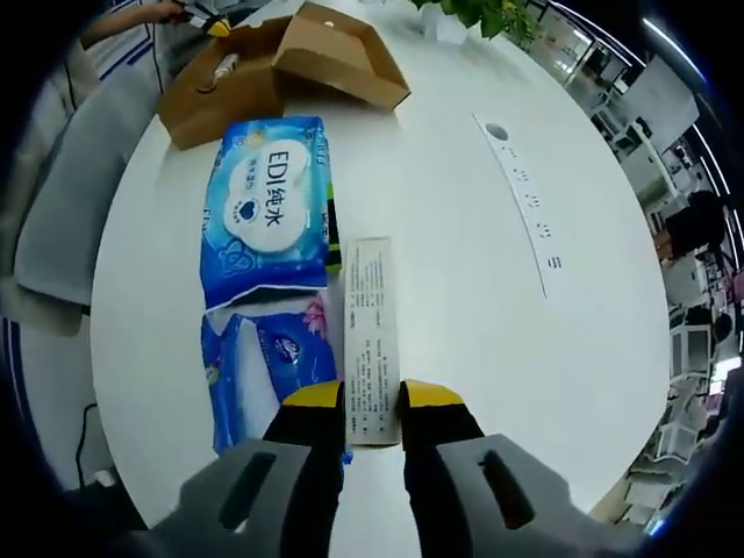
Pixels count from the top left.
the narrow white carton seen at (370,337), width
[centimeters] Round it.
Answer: About 3cm across.
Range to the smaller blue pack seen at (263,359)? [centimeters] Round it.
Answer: The smaller blue pack seen at (263,359) sits about 12cm away.
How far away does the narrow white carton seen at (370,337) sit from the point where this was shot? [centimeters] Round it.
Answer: I'd estimate 13cm.
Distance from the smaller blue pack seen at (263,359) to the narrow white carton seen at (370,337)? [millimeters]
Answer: Somewhere around 63mm.
